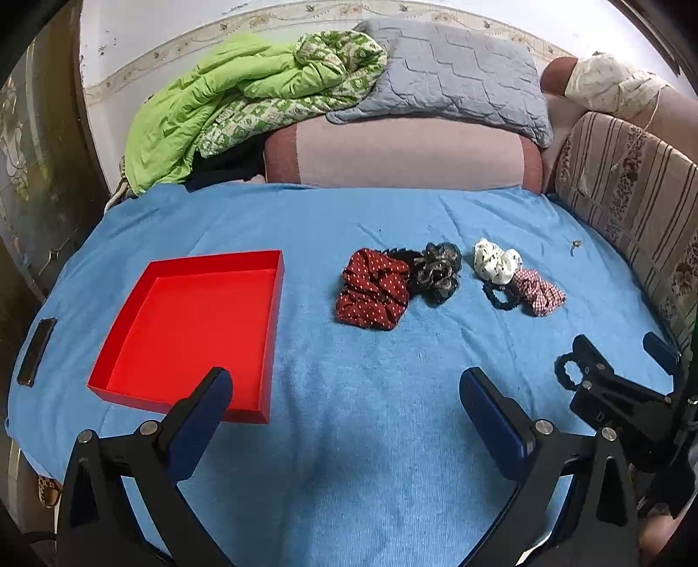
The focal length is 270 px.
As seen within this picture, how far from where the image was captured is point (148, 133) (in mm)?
523

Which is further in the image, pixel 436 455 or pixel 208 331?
pixel 208 331

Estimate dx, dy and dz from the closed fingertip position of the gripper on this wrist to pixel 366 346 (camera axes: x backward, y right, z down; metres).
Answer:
(-0.165, 0.022, 0.026)

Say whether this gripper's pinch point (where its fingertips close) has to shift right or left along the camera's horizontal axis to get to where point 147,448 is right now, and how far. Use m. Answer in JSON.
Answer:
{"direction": "left", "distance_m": 0.058}

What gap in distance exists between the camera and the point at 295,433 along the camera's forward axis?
0.220 meters

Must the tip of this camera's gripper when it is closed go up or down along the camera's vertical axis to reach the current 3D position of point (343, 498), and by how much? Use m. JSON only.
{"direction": "down", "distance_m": 0.138}

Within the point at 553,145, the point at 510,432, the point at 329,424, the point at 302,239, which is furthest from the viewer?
the point at 553,145

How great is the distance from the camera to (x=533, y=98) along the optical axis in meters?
0.491

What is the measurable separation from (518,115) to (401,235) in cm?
55.8

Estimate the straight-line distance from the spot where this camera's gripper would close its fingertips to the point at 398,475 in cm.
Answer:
14.4

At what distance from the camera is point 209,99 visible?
52.2 cm

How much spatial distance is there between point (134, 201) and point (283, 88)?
0.525 meters

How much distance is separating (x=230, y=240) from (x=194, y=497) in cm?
41.5

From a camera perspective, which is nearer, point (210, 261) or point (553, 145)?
point (210, 261)

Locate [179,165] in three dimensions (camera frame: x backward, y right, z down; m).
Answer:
(-0.604, -0.483, -0.364)

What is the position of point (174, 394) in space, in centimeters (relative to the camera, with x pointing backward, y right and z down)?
(-23.5, -19.0, 11.4)

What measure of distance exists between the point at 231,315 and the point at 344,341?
149mm

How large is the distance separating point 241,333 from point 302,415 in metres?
0.128

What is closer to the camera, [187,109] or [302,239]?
[302,239]

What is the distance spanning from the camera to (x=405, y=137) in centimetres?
57.5

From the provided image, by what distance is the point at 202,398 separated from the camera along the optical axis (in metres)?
0.081

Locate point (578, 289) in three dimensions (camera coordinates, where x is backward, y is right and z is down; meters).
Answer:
(-0.338, 0.402, -0.004)

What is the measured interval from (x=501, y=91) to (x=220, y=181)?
830 millimetres

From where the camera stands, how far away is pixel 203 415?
0.261 ft

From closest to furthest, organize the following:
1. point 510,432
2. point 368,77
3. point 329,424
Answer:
point 510,432, point 329,424, point 368,77

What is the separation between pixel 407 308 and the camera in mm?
338

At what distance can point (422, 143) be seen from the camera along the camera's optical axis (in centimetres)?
57.8
